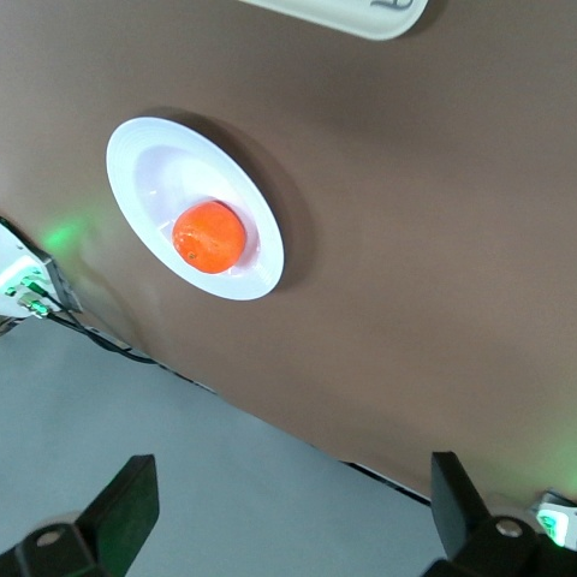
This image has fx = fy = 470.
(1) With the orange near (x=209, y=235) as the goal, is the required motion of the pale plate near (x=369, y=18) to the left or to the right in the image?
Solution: left
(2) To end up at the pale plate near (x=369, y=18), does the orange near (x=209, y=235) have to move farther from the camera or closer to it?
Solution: closer
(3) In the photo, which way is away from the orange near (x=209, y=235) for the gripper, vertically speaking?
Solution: down
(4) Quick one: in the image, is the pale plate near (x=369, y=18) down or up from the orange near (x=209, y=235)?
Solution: up
